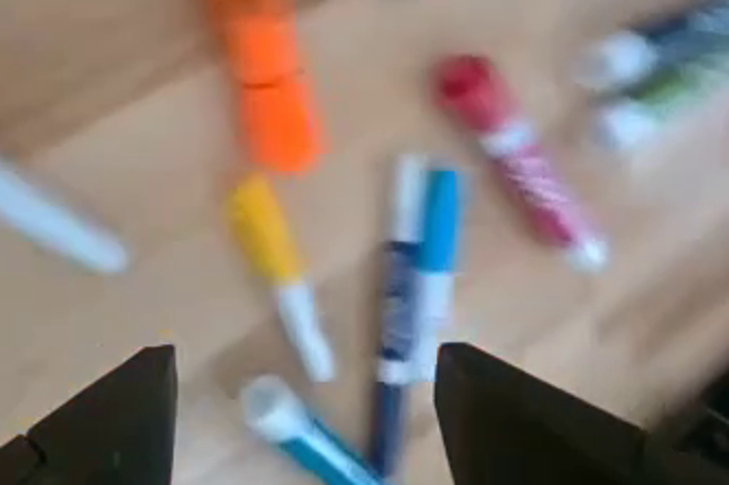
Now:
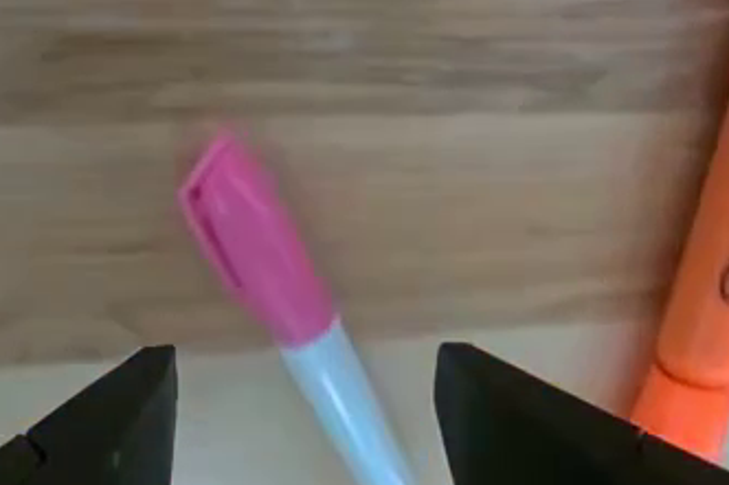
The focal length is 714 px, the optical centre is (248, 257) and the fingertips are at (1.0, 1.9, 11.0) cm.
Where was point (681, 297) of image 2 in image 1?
[223, 28]
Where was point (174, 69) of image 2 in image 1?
out of view
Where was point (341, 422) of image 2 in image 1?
[36, 223]
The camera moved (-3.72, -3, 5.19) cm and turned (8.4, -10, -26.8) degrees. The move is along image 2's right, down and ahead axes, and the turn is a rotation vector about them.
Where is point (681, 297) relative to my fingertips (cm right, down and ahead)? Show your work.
Same point in image 1: (223, 28)
Lens distortion: small
Without the rotation = (223, 28) rotated by (-8.4, 10, 26.8) degrees = (424, 174)
Parallax in x = 424 − 681 = -257 px
Pixels from centre = 424 − 248 = 176 px
Depth = (focal length × move right − pixels from centre × move ahead) ÷ parallax = (714 × (-3.72) − 176 × 5.19) ÷ (-257) = (-2656.08 − 913.44) ÷ (-257) = -3569.52 ÷ (-257) = 13.9 cm
Right of the camera = (x − centre x) × depth ÷ focal length = (681 − 248) × 13.9 ÷ 714 = 8.4 cm
Down from the camera = (y − centre y) × depth ÷ focal length = (297 − 257) × 13.9 ÷ 714 = 0.8 cm
From the fingertips = (right, down, depth) − fingertips = (8.4, 0.8, 13.9) − (1.0, 1.9, 11.0) = (7.4, -1.1, 2.9) cm
Would the fingertips close on that exact spot? no
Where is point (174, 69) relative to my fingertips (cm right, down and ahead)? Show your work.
Same point in image 1: out of view, so can't triangulate
Depth by eye ≈ 11.2 cm
Right of the camera = (x − centre x) × depth ÷ focal length = (174 − 248) × 11.2 ÷ 714 = -1.2 cm
Down from the camera = (y − centre y) × depth ÷ focal length = (69 − 257) × 11.2 ÷ 714 = -2.9 cm
From the fingertips = (right, down, depth) − fingertips = (-1.2, -2.9, 11.2) − (1.0, 1.9, 11.0) = (-2.2, -4.8, 0.2) cm
Would the fingertips close on that exact spot? no
